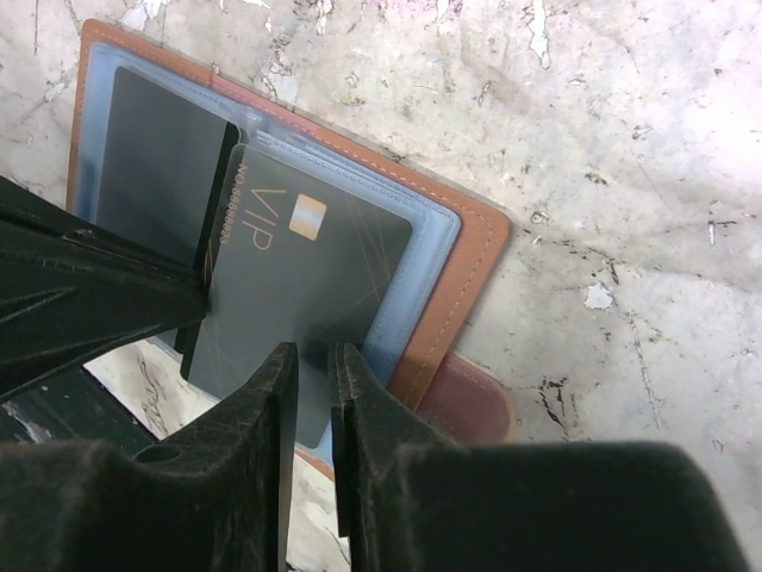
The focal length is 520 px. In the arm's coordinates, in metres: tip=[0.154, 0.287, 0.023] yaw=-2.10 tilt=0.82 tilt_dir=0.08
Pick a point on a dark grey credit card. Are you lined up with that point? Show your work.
Dark grey credit card: at (312, 244)
Going straight down, the gripper lands at: (327, 346)
Gap right in the picture ≈ -0.003 m
Gap up in the picture ≈ 0.031 m
Picture right, in the arm's axes = (cos(yaw), sin(yaw)) = (cos(-2.10), sin(-2.10)) = (-0.505, -0.863)
Picture up, in the arm's axes = (-sin(yaw), cos(yaw)) = (0.863, -0.505)
Move = gap right × picture right + gap up × picture up = -0.003 × (-0.505, -0.863) + 0.031 × (0.863, -0.505) = (0.028, -0.013) m
Target = tip + move = (0.154, 0.287) + (0.028, -0.013) = (0.182, 0.274) m
Length of the move = √(0.028² + (-0.013)²) = 0.031 m
Lined up (within 0.02 m)? 0.031 ≥ 0.02, so no
